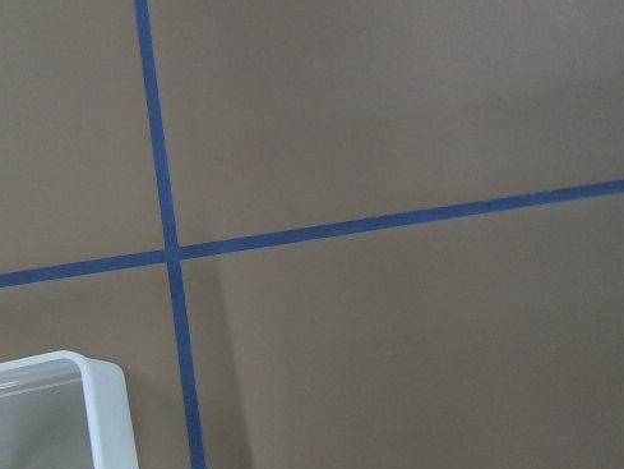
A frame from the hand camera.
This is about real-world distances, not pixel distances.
Input: Next, the distance between pixel 253,83 and pixel 271,216. Tell me briefly.
Output: Pixel 253,83 and pixel 271,216 sit about 4.1in from each other.
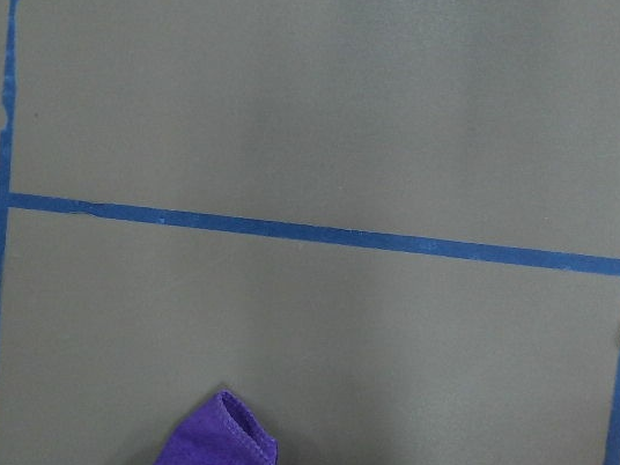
Input: Next, the distance between pixel 539,175 and pixel 119,463. Tell me briefly.
Output: Pixel 539,175 and pixel 119,463 sit about 12.8in from each other.
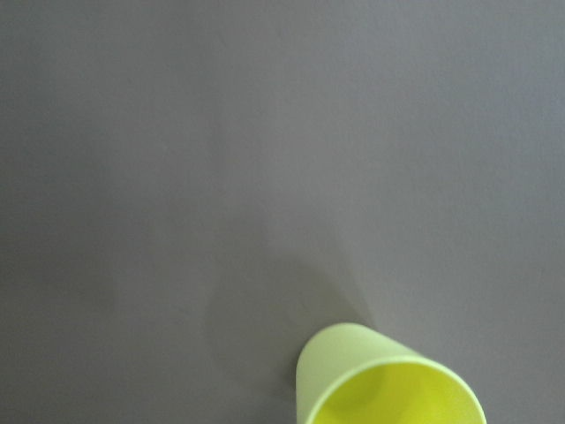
Input: Next, the distance between pixel 500,97 and pixel 79,78. Tell me briefly.
Output: Pixel 500,97 and pixel 79,78 sit about 9.6in from each other.
